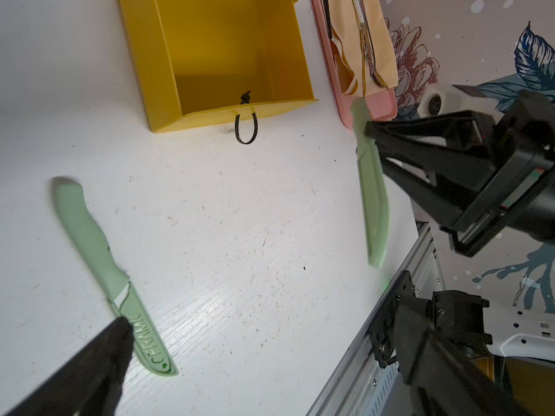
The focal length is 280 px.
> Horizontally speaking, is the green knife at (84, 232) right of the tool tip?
No
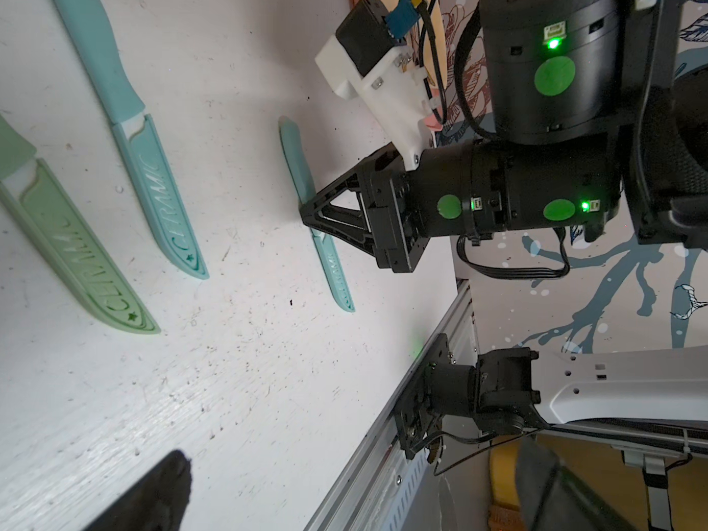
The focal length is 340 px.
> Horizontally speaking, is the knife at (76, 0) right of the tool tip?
No
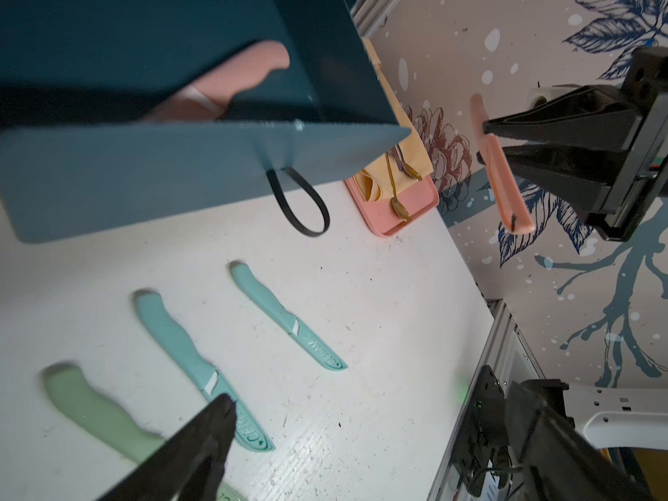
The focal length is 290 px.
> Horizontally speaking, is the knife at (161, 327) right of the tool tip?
No
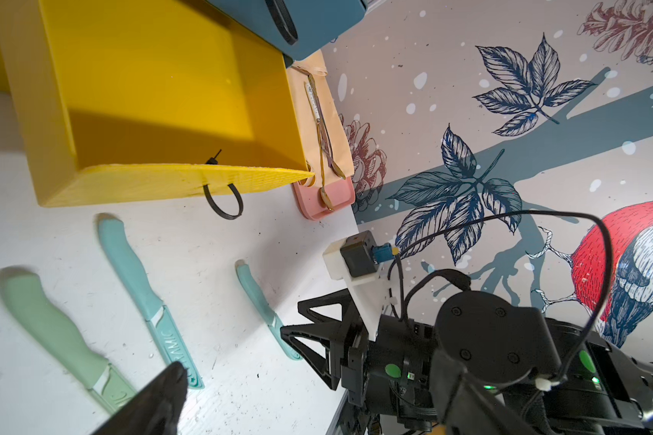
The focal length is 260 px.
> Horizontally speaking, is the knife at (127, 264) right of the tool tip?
No
